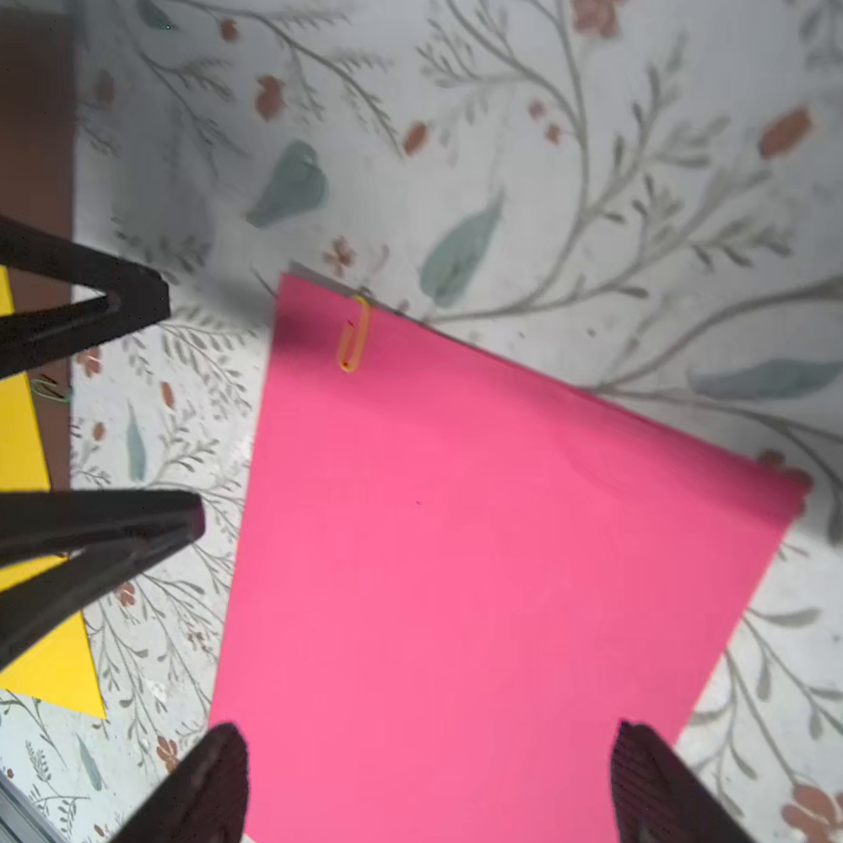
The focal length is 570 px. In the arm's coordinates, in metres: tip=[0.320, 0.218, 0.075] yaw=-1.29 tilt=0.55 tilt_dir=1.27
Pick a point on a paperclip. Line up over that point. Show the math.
Paperclip: pixel (352, 347)
Where the gripper would land: (553, 596)
Offset right in the picture ≈ -0.064 m
Offset up in the picture ≈ 0.061 m
Picture right, in the arm's axes = (cos(yaw), sin(yaw)) = (cos(-1.29), sin(-1.29)) = (0.277, -0.961)
Picture up, in the arm's axes = (-sin(yaw), cos(yaw)) = (0.961, 0.277)
Move = offset right × picture right + offset up × picture up = -0.064 × (0.277, -0.961) + 0.061 × (0.961, 0.277) = (0.041, 0.078) m
Goal = tip + move = (0.320, 0.218) + (0.041, 0.078) = (0.361, 0.296) m
Distance to move = √(0.041² + 0.078²) = 0.088 m
Already lined up (within 0.02 m)? 0.088 ≥ 0.02, so no
